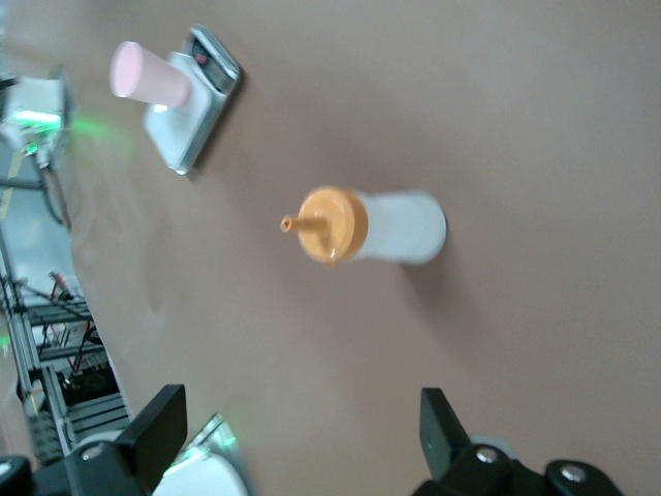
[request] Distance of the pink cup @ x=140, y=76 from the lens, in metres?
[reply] 0.54 metres.
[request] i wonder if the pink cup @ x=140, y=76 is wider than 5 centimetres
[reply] Yes.
